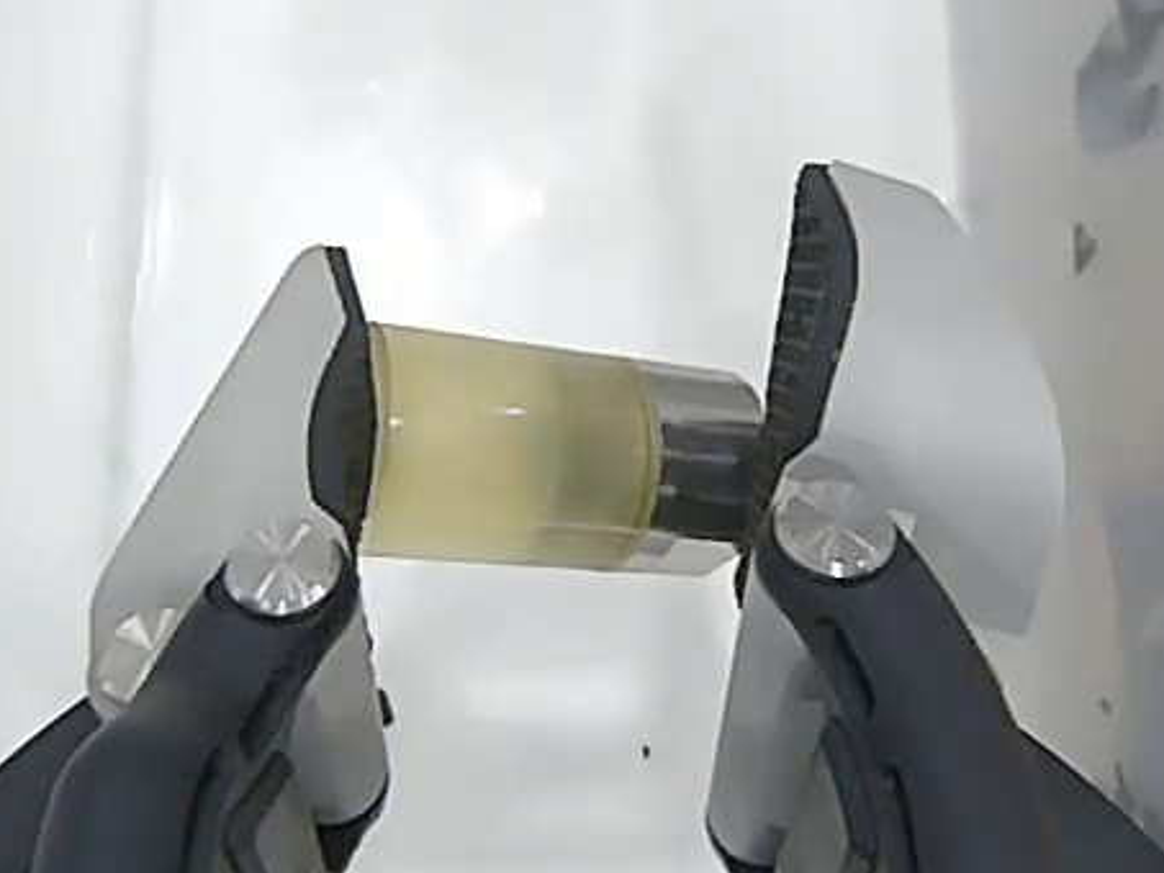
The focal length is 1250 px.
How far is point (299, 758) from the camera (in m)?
0.087
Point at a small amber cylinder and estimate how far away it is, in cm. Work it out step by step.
Position in the image: (499, 450)
Edge pixels: (554, 566), (567, 351)
Span in the image = √((567 − 554)² + (566 − 351)²) = 215 px
Real span ≈ 2.2 cm
Depth = focal length × real span / span in the image = 1250 × 2.2 / 215 = 12.8 cm
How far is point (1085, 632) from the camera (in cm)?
21.7
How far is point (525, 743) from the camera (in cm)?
23.9
